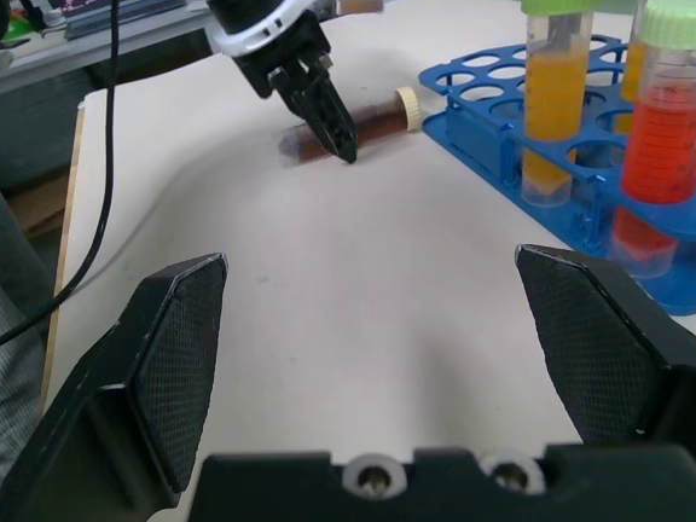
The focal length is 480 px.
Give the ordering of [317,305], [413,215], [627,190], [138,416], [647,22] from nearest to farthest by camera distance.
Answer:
[138,416] → [647,22] → [627,190] → [317,305] → [413,215]

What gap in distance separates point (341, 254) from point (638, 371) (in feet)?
0.719

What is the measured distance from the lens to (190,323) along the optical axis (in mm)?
79

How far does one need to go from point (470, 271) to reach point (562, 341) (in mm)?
167

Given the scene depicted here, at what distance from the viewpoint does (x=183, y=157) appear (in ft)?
1.397

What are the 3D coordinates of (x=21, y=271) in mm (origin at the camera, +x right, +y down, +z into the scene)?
(-515, 16, 731)

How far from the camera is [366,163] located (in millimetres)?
358

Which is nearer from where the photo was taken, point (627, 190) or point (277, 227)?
point (627, 190)

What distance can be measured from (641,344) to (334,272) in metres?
0.208

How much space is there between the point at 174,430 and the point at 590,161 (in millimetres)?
256

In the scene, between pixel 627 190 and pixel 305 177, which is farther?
pixel 305 177

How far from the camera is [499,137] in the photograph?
278mm

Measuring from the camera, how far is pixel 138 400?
0.060 m

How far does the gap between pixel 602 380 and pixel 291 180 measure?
0.306 meters

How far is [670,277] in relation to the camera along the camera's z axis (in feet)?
0.719

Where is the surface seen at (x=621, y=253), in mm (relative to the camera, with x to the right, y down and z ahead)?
(127, -4, 225)

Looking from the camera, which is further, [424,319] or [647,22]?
[424,319]

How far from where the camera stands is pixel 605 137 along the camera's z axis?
0.811ft

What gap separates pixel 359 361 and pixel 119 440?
0.525ft

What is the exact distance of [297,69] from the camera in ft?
1.031

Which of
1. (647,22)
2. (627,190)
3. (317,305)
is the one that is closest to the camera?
(647,22)

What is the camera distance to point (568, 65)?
23.1 centimetres

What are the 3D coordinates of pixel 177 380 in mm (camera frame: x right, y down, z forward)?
(-26, 18, 71)
